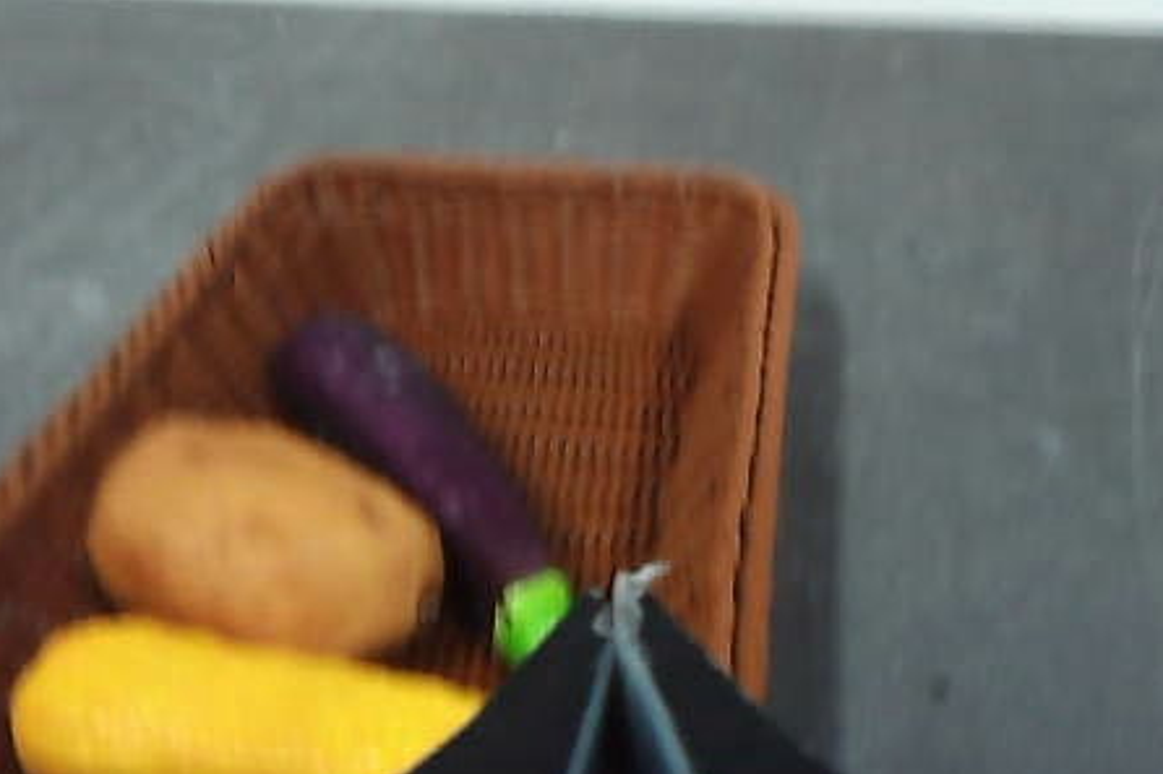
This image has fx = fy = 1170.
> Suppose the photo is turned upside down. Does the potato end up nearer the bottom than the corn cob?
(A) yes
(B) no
A
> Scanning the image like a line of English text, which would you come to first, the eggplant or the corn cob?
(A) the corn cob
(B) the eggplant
A
